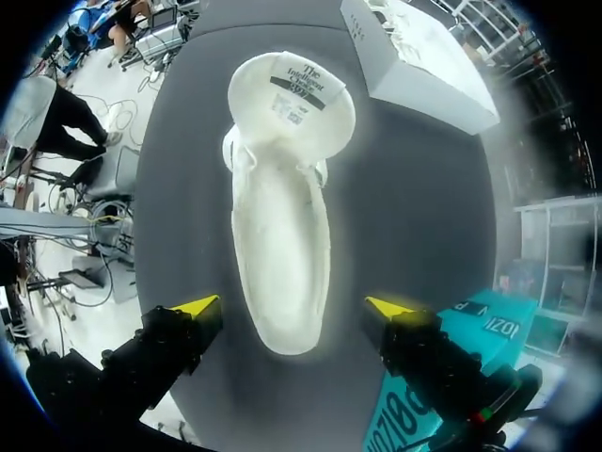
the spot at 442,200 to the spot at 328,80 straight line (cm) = 29.5
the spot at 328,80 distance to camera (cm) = 7.7
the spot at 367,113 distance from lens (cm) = 25.4
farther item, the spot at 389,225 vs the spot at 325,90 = spot at 389,225
